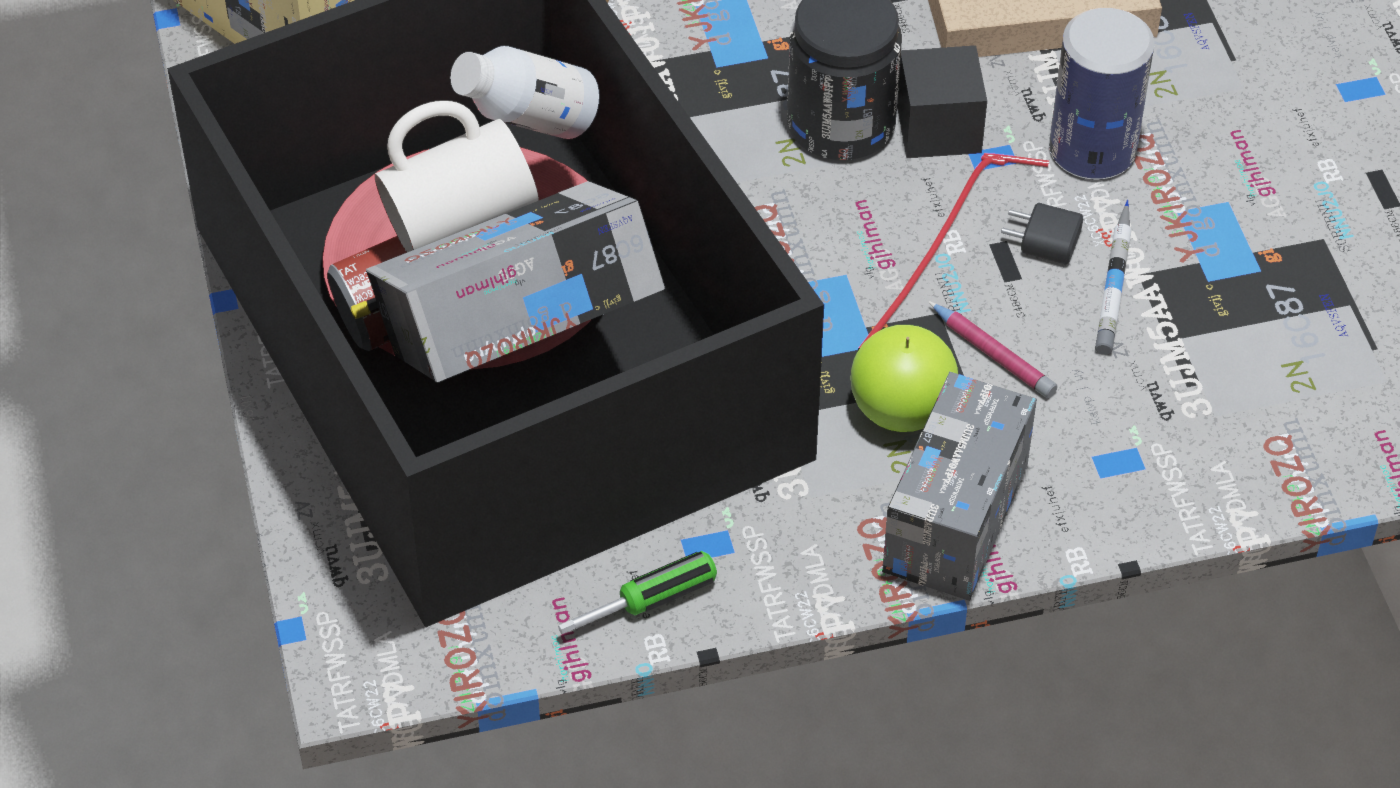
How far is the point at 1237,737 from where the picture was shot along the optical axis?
2949 millimetres

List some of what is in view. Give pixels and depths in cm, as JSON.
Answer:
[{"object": "screwdriver", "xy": [655, 588], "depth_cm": 209.3}, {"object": "marker", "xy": [997, 351], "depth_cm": 223.2}]

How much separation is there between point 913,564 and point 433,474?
343mm

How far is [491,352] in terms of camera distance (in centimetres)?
206.8

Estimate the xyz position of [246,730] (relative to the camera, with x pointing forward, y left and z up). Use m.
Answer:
(2.952, 0.427, -0.317)

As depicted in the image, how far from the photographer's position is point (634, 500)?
2112mm

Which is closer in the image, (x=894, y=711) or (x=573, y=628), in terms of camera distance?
(x=573, y=628)

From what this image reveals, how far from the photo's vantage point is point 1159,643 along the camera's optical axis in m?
3.014

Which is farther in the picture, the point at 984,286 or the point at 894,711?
the point at 894,711

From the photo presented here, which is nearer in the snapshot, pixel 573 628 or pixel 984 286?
pixel 573 628

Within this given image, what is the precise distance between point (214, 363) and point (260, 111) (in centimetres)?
101.2

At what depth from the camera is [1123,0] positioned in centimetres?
241.8

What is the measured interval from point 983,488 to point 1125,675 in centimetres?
96.1

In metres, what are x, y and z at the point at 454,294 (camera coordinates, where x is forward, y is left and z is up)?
(2.051, 0.160, 0.065)

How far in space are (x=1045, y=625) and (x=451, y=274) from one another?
1138mm

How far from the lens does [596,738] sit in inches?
116.02

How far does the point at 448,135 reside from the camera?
236.1 cm

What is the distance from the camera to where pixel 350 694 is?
81.41 inches
